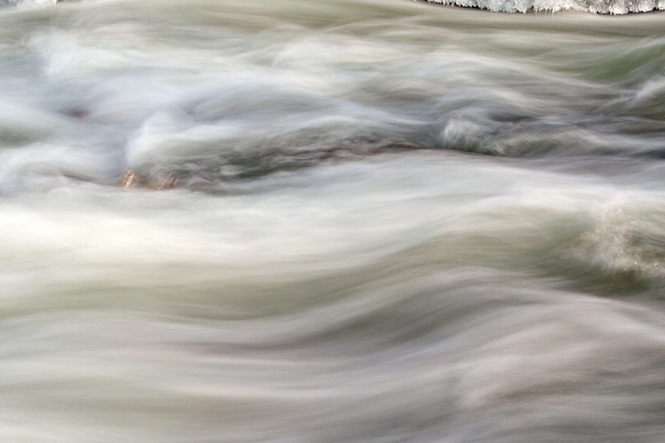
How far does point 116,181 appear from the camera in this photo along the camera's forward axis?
298cm

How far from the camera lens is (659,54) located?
3897 mm

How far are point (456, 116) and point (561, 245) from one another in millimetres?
1127

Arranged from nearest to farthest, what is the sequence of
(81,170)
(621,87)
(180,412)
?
(180,412)
(81,170)
(621,87)

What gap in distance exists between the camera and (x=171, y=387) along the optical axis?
1.99 m

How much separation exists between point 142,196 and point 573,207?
157 cm

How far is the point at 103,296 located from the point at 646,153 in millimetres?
2255

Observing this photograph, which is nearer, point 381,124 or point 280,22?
point 381,124

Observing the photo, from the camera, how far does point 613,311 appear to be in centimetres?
217

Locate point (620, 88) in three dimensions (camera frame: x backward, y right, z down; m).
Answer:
(-3.77, 1.39, -0.65)

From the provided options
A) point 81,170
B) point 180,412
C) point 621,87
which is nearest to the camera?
point 180,412

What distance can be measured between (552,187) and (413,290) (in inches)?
31.7

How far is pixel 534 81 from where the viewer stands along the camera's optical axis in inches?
150

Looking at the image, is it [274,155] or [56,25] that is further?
[56,25]

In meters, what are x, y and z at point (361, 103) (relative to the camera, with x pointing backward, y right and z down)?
(-3.61, 0.13, -0.56)

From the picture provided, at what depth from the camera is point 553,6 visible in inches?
159

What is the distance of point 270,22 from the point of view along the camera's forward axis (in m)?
4.12

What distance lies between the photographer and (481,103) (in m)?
3.60

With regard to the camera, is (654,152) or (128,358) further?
(654,152)

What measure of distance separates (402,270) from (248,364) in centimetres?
66

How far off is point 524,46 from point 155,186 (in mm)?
2156

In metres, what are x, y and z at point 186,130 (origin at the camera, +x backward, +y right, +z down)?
(-3.35, -0.65, -0.41)

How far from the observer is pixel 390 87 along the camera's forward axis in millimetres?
3749
